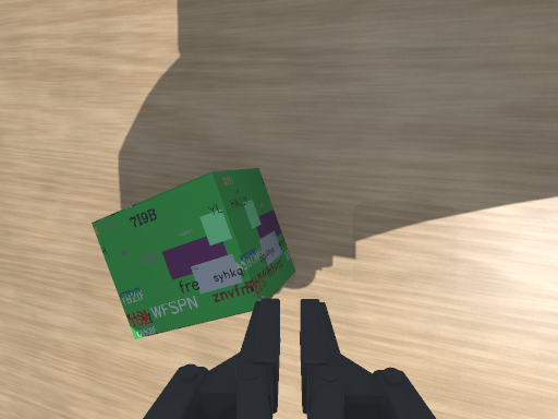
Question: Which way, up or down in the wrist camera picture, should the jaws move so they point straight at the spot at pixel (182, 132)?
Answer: Up

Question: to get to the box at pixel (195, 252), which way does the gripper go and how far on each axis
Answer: Left 3.7 centimeters, up 1.5 centimeters, forward 2.1 centimeters

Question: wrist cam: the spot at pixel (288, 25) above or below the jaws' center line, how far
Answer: Up 10.4 centimeters

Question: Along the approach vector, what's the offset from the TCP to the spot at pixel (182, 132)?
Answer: 8.6 centimeters

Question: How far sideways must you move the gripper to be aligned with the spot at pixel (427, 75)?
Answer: Right 5.6 centimeters

